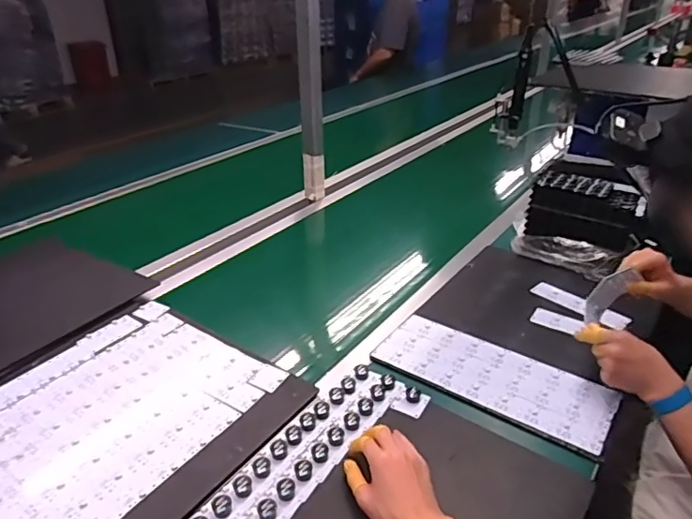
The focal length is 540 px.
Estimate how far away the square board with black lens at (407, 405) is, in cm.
79.4
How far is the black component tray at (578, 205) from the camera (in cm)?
112.4
